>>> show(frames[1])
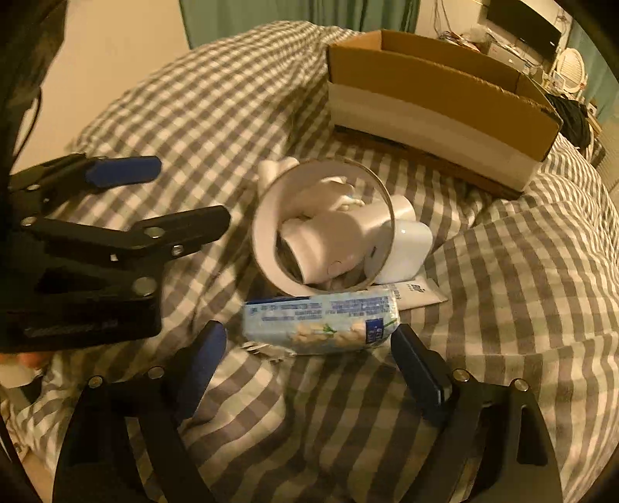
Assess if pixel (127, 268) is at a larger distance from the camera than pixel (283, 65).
Nope
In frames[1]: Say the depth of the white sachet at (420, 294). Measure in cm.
Depth: 13.4 centimeters.
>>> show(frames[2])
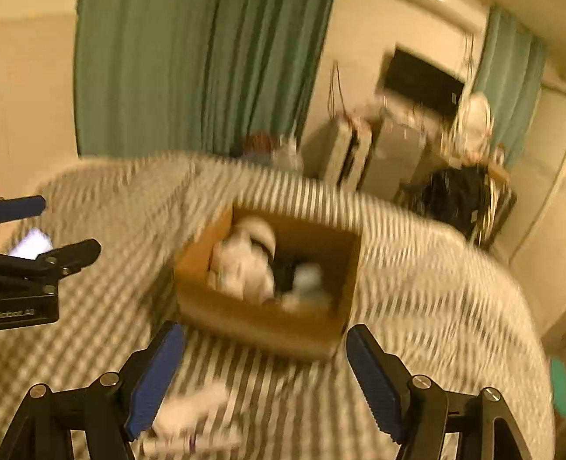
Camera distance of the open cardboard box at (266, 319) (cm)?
It's roughly 26.6 centimeters from the lens.
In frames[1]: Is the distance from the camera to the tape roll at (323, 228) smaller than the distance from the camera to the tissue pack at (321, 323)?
Nope
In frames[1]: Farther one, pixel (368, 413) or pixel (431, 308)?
It would be pixel (431, 308).
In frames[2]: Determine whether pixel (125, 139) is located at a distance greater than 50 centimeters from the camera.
Yep
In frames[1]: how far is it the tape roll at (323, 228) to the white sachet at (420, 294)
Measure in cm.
~7.3 centimeters
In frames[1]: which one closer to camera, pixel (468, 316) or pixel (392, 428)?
Pixel (392, 428) is nearer.
